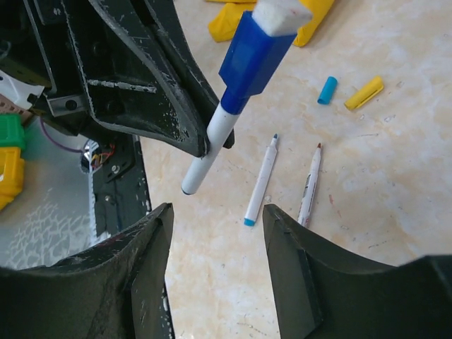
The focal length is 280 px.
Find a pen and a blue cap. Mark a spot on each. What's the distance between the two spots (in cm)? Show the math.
Pen: pixel (272, 151), depth: about 31.9 cm
Blue cap: pixel (327, 93), depth: about 30.7 cm
Gap across the image: about 8.7 cm
Depth gap = 31.9 - 30.7 = 1.2 cm
Straight-line distance = sqrt(gap across the image^2 + depth gap^2) = sqrt(8.7^2 + 1.2^2) = 8.8 cm
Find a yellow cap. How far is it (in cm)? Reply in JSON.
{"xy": [376, 86], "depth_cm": 27.9}
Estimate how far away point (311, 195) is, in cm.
27.7
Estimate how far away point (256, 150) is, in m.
0.342
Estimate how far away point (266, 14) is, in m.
0.069
